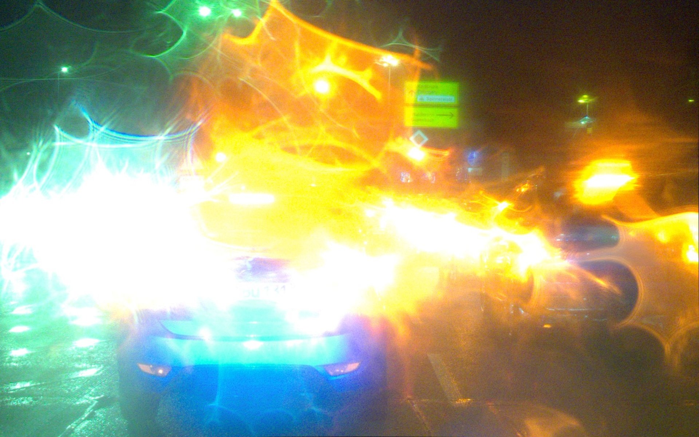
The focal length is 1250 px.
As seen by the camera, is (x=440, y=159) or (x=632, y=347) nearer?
(x=632, y=347)

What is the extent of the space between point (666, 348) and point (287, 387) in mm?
5474

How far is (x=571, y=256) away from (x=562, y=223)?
1.09 feet

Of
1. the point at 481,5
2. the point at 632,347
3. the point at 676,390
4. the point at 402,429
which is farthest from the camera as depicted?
the point at 481,5

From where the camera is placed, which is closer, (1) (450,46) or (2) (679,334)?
(2) (679,334)

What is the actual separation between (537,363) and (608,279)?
1.07 meters

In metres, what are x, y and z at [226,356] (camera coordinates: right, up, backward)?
(-0.74, -0.87, -7.67)

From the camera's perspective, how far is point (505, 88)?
52013mm

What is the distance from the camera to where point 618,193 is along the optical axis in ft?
38.9

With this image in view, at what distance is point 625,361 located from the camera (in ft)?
38.1

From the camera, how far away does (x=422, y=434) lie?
7.92 metres

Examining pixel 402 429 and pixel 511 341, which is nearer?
pixel 402 429

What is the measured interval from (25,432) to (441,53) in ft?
149

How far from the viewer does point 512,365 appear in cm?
1153

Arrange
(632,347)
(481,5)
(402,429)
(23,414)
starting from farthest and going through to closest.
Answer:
(481,5)
(632,347)
(23,414)
(402,429)

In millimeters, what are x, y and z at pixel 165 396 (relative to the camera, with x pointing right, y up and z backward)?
(-1116, -1112, -7683)

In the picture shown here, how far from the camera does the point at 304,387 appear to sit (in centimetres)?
760

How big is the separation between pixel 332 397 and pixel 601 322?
484 centimetres

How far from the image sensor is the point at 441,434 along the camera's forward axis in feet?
26.1

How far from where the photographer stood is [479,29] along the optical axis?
170ft

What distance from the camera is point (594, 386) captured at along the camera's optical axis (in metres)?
10.1

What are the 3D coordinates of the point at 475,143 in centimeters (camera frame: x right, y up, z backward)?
(497, 271, -4837)

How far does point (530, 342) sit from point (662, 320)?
129cm
